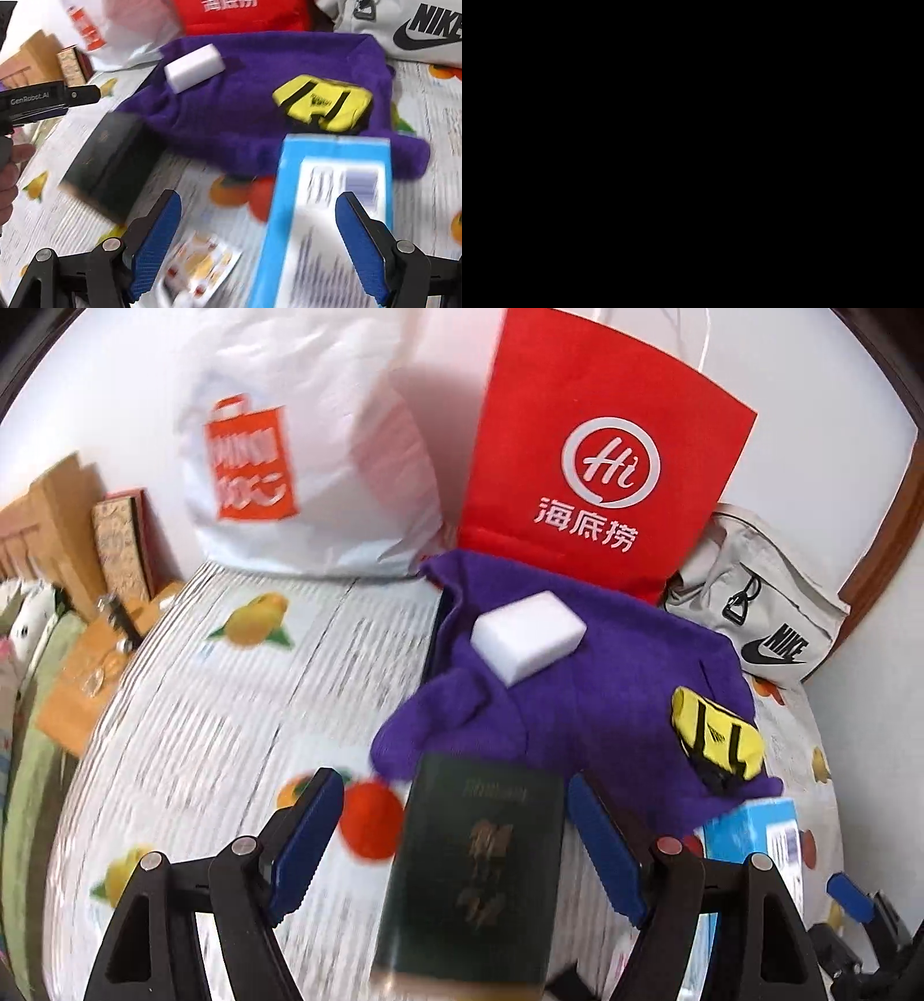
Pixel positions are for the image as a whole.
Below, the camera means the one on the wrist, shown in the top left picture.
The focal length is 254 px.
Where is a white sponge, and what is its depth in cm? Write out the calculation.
Location: (194, 68)
Endpoints: (167, 82), (220, 55)
Apparent size = √((220 - 167)² + (82 - 55)²) = 59 px
Physical size ≈ 8.7 cm
Depth = focal length × physical size / apparent size = 254 × 8.7 / 59 = 37.5 cm
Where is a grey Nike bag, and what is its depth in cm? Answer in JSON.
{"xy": [426, 12], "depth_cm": 26.0}
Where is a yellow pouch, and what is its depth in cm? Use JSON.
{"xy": [323, 103], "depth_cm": 27.2}
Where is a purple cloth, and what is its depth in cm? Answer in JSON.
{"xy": [253, 111], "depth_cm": 31.6}
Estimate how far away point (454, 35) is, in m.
0.260
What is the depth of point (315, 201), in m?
0.167
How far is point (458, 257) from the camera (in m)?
0.153
